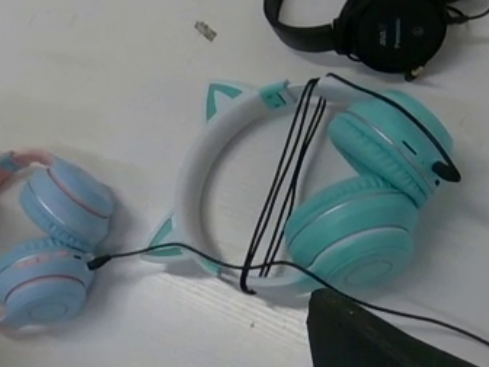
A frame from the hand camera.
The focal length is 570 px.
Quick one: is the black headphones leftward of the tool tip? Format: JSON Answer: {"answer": false}
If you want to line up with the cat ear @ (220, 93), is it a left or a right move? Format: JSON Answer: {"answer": "right"}
